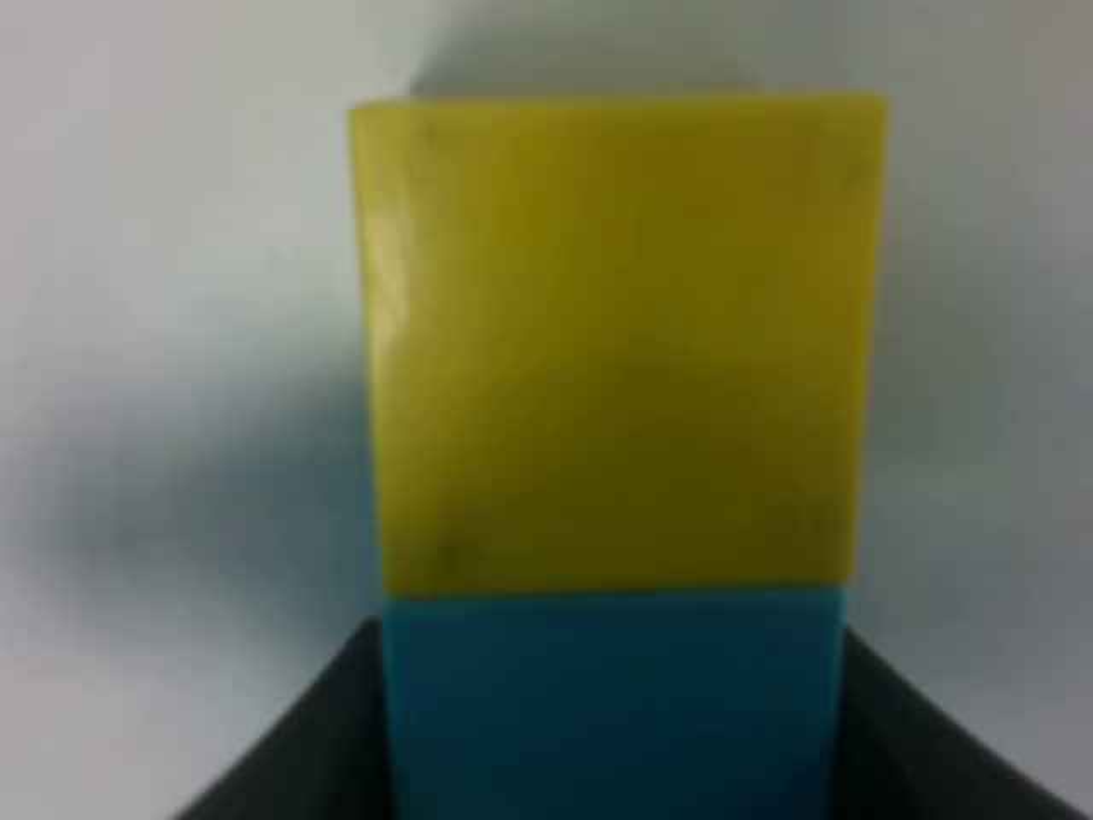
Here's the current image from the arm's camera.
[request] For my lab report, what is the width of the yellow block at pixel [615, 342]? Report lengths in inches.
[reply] Around 1.7 inches across.
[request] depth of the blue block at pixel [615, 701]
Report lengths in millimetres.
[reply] 96 millimetres or so.
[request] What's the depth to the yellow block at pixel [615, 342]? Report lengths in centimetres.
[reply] 8.7 centimetres from the camera.
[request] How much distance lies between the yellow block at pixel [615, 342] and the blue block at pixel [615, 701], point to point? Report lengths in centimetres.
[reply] I'd say 3.4 centimetres.
